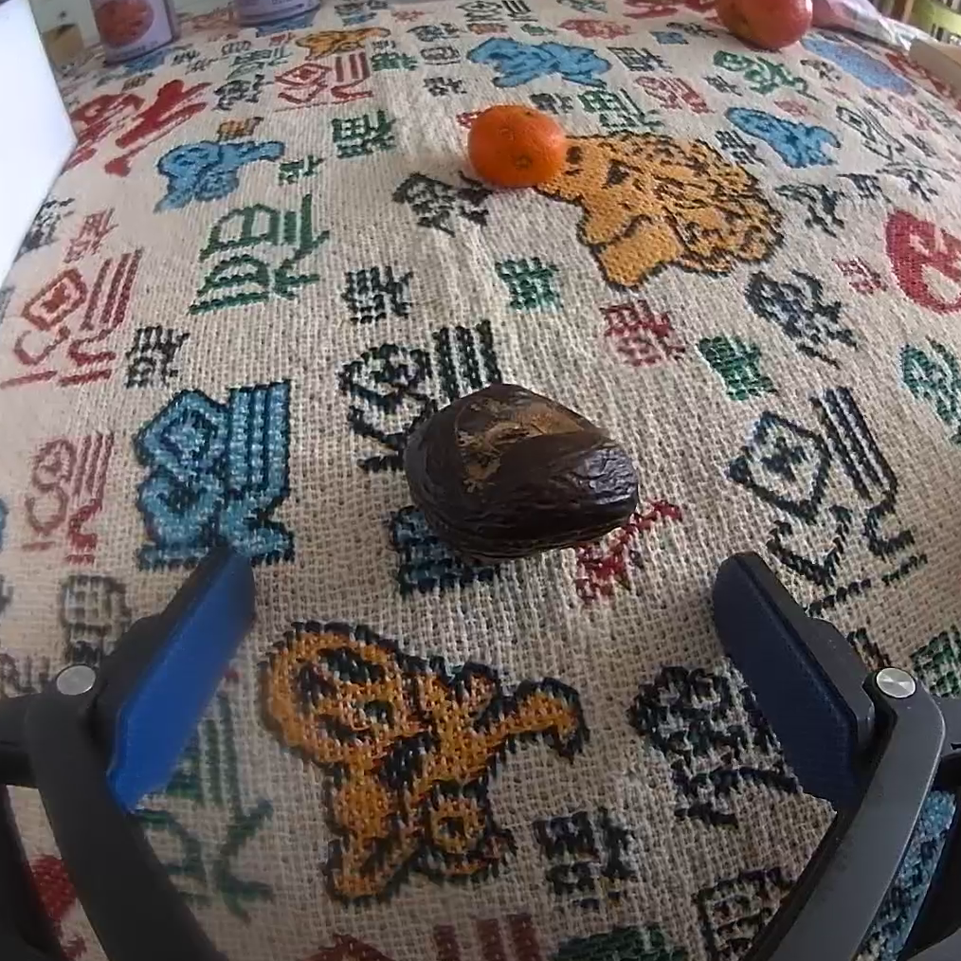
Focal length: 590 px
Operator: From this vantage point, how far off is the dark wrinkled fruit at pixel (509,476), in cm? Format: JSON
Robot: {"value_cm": 9.7}
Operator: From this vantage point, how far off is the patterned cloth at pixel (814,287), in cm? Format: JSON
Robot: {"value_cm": 16.6}
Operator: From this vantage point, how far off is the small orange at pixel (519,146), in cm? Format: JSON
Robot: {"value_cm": 17.9}
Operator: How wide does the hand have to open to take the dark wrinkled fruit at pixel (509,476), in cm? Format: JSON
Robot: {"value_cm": 3.5}
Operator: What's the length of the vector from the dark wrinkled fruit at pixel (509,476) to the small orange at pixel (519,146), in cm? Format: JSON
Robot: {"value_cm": 12.5}
